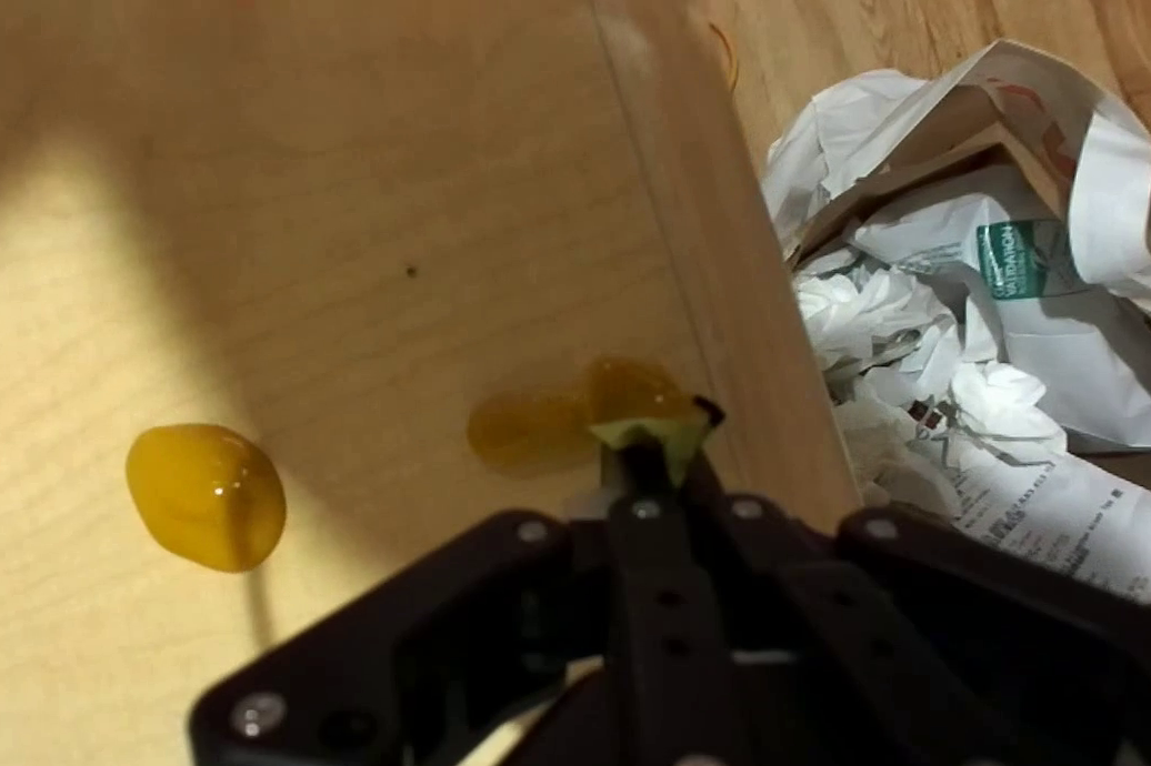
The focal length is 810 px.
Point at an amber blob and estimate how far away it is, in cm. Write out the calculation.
Position in the image: (204, 481)
Endpoints: (181, 555), (229, 430)
Apparent span = sqrt((229 - 181)**2 + (555 - 430)**2) = 134 px
Physical span ~ 3.6 cm
Distance from the camera = focal length * physical span / apparent span = 810 * 3.6 / 134 = 21.8 cm
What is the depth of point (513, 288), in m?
0.197
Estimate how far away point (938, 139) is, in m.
0.457
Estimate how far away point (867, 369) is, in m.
0.537
